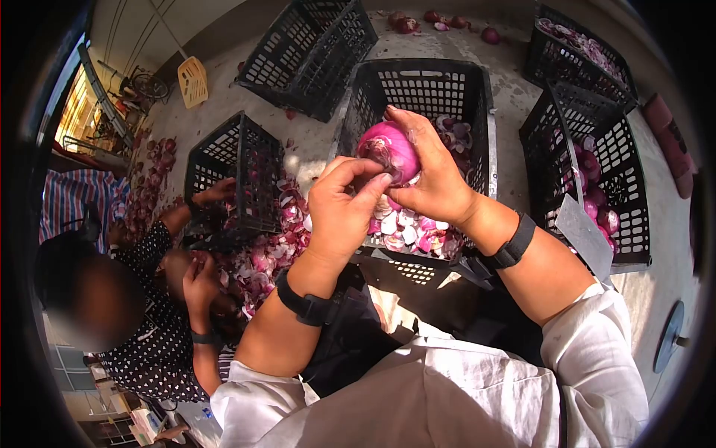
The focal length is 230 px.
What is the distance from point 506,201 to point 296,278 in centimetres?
66.3

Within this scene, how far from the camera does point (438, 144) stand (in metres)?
0.22

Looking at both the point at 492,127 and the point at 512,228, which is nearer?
the point at 512,228

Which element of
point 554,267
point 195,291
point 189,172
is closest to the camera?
point 554,267

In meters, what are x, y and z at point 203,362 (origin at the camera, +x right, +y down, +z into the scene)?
(-0.317, 0.280, 0.323)

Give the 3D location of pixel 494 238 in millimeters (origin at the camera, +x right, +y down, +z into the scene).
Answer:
(146, 14, 214)

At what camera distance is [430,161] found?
210 mm

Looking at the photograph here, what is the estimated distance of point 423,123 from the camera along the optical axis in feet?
0.72

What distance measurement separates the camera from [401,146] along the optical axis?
0.708 ft

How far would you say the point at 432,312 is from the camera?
63.1 cm

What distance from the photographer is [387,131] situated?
8.56 inches

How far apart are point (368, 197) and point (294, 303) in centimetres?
13.9

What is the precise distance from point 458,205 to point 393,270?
1.577 ft

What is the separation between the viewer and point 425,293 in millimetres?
642

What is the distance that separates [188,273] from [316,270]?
1.094 ft

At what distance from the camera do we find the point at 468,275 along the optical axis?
10.43 inches

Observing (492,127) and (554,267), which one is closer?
(554,267)

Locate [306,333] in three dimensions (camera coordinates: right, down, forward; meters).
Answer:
(-0.059, 0.125, 0.239)

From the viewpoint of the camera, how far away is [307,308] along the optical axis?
23.2 centimetres

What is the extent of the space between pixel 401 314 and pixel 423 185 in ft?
1.76

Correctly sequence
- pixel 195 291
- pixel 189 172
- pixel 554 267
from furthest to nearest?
pixel 189 172
pixel 195 291
pixel 554 267

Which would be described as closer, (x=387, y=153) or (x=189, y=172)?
(x=387, y=153)

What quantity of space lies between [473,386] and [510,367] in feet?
0.16
